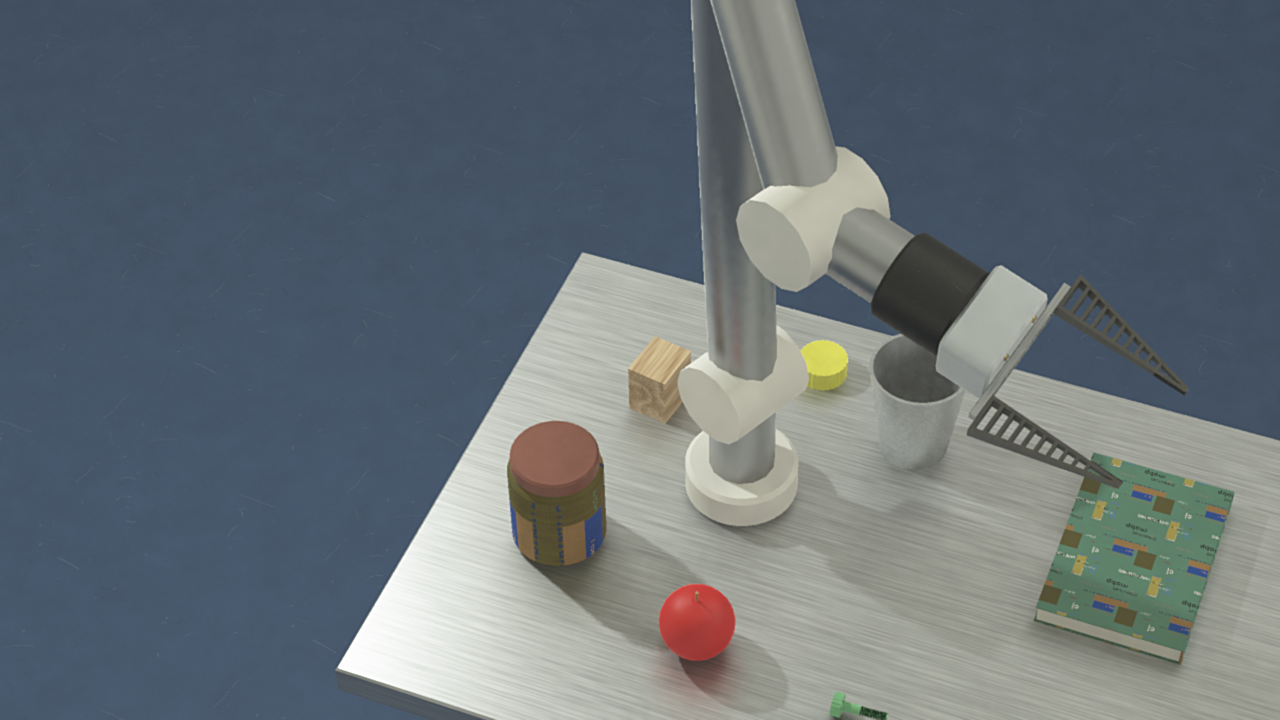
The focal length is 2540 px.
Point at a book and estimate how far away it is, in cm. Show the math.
Pixel: (1135, 559)
Edges: (1063, 533), (1207, 579)
Size in the image = √((1207 - 1063)² + (579 - 533)²) = 151 px
Real size ≈ 12.2 cm
Depth = focal length · real size / size in the image = 2540 · 12.2 / 151 = 205.2 cm
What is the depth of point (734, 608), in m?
2.09
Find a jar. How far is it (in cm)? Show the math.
Pixel: (556, 493)
Edges: (553, 421), (559, 565)
Size in the image = √((559 - 553)² + (565 - 421)²) = 144 px
Real size ≈ 12.1 cm
Depth = focal length · real size / size in the image = 2540 · 12.1 / 144 = 213.4 cm
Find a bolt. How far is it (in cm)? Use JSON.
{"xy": [853, 708], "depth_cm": 200.1}
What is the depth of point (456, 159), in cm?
375.2
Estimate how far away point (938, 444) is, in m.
2.16
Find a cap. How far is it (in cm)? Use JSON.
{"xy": [825, 364], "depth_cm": 224.6}
